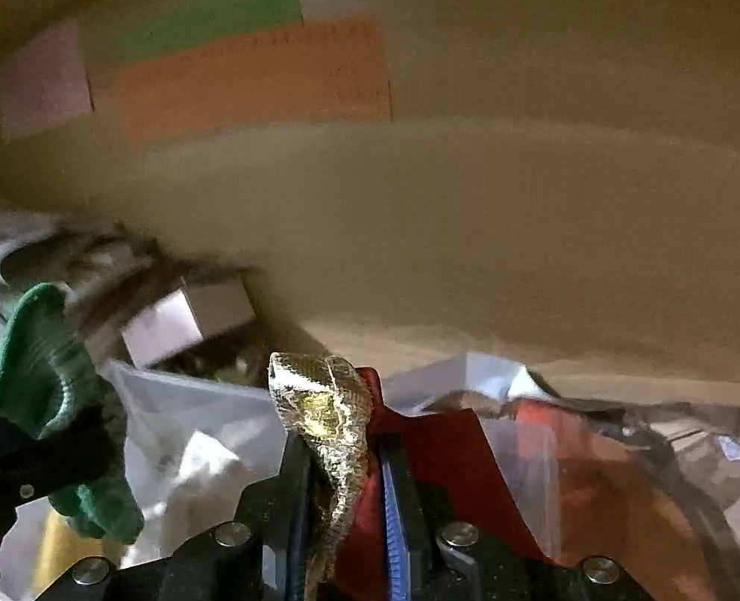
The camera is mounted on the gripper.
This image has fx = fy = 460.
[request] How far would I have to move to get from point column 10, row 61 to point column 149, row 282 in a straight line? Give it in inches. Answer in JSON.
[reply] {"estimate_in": 11.1}
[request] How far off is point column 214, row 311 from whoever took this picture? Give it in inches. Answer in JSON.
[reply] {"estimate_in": 11.7}
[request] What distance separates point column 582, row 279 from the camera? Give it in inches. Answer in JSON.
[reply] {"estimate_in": 10.4}
